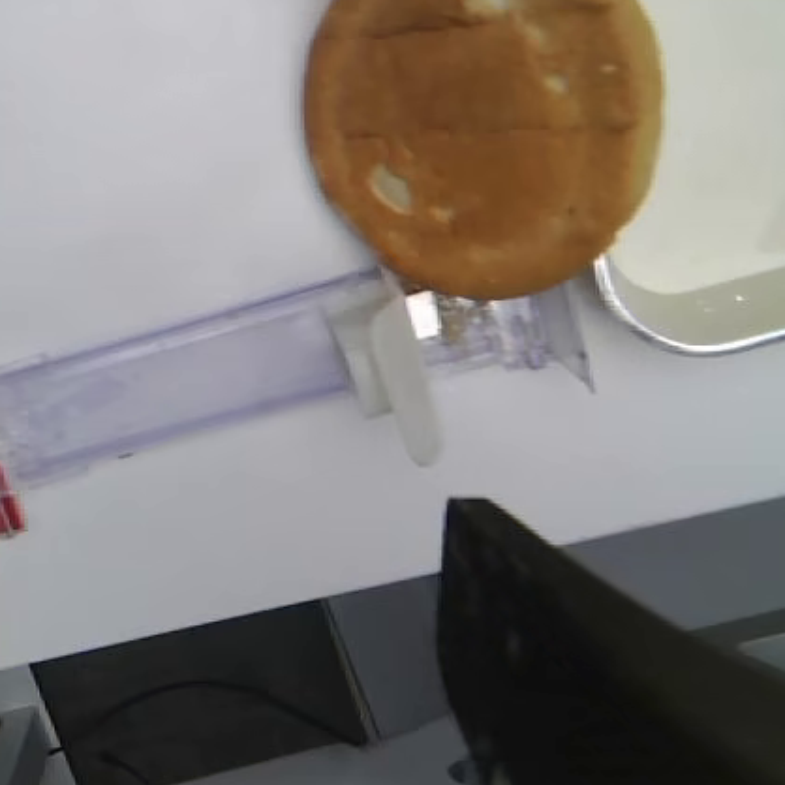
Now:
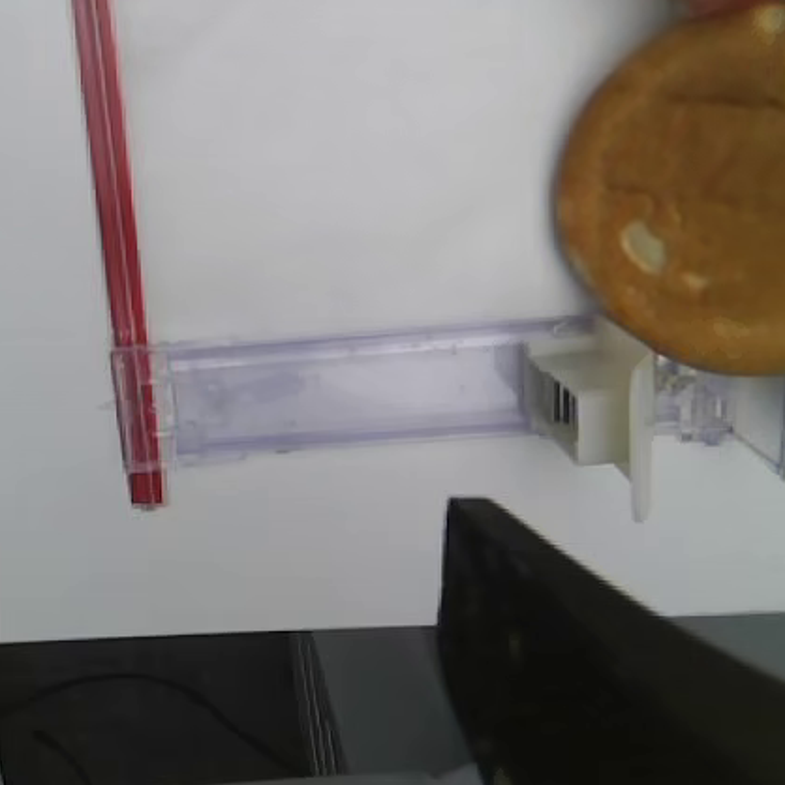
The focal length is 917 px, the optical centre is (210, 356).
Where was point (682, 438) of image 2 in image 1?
[506, 367]
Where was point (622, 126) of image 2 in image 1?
[341, 74]
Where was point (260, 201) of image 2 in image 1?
[30, 219]
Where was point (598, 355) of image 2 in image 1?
[376, 304]
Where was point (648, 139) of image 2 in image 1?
[366, 82]
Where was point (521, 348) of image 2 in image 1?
[321, 310]
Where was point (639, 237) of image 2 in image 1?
[384, 181]
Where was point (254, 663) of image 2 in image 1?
[304, 647]
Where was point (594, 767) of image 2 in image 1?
on the gripper
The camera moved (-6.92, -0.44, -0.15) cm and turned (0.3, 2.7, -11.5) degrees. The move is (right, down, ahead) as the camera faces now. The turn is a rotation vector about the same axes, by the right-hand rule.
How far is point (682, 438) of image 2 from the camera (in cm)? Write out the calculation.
Match in image 1: (506, 367)
Lens distortion: small
Without the rotation = (506, 367) rotated by (-0.3, -2.7, 11.5) degrees = (451, 425)
Disparity in x = 451 - 682 = -231 px
Pixels from centre = 451 - 210 = 241 px
Depth = (focal length · move right - pixels from centre · move ahead) / disparity = (917 · (-6.92) - 241 · (-0.15)) / (-231) = (-6345.64 - (-36.15)) / (-231) = -6309.49 / (-231) = 27.3 cm
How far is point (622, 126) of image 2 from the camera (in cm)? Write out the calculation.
Match in image 1: (341, 74)
Lens distortion: small
Without the rotation = (341, 74) rotated by (-0.3, -2.7, 11.5) degrees = (350, 108)
Disparity in x = 350 - 622 = -272 px
Pixels from centre = 350 - 210 = 140 px
Depth = (focal length · move right - pixels from centre · move ahead) / disparity = (917 · (-6.92) - 140 · (-0.15)) / (-272) = (-6345.64 - (-21)) / (-272) = -6324.64 / (-272) = 23.3 cm
